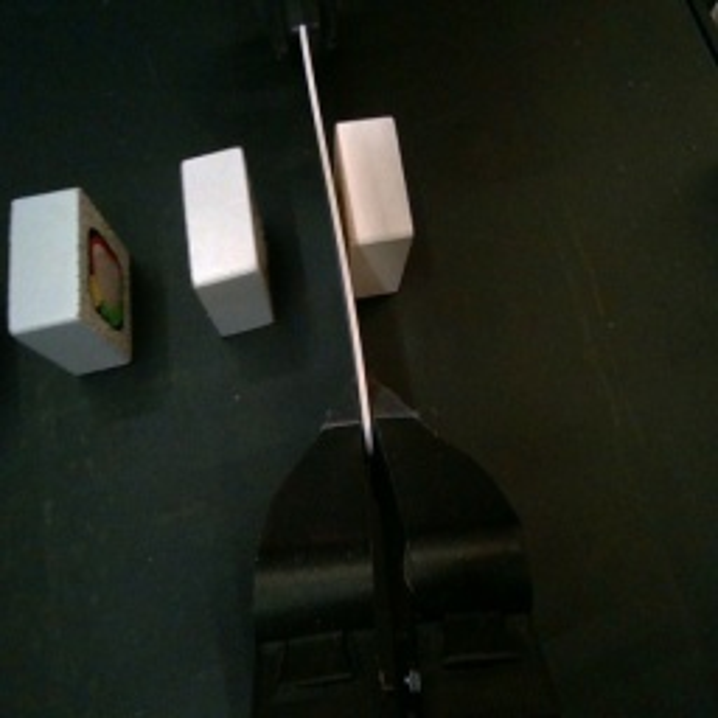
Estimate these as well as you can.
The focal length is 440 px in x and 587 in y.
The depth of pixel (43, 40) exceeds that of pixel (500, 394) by 2.4 centimeters.
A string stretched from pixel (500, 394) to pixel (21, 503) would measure 15.4 centimeters.
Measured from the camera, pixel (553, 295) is 15.4 centimeters away.
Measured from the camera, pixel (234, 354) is 14.7 centimeters away.
